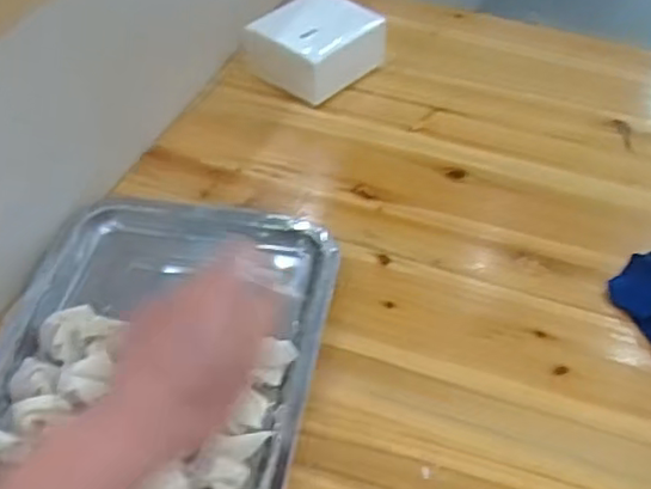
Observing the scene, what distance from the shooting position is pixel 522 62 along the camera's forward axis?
0.774 meters

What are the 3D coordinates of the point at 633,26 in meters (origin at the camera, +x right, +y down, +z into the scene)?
(0.861, -0.608, 2.054)

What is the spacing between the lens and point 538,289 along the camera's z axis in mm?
561

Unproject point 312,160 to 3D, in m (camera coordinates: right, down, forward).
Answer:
(-0.010, -0.073, 0.664)

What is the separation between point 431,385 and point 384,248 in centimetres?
13.1

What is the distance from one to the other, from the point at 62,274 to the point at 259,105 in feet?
0.843

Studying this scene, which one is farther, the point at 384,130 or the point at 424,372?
the point at 384,130

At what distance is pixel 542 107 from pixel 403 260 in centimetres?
23.7

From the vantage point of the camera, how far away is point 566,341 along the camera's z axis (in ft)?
1.734

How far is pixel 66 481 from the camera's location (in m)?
0.330

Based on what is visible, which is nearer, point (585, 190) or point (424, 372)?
point (424, 372)

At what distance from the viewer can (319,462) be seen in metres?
0.462

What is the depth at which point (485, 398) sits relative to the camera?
502 mm

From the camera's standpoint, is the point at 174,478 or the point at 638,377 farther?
the point at 638,377

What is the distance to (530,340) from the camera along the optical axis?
0.531 metres

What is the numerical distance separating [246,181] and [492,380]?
0.269 meters

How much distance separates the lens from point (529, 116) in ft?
2.290

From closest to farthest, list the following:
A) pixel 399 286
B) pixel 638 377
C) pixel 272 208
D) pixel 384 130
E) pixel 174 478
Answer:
pixel 174 478
pixel 638 377
pixel 399 286
pixel 272 208
pixel 384 130

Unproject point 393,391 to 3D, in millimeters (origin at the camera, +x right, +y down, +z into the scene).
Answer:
(46, 98, 500)

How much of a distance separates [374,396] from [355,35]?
14.55 inches

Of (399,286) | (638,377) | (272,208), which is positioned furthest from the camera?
(272,208)

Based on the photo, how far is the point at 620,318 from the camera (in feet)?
1.764

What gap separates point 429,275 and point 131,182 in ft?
0.845
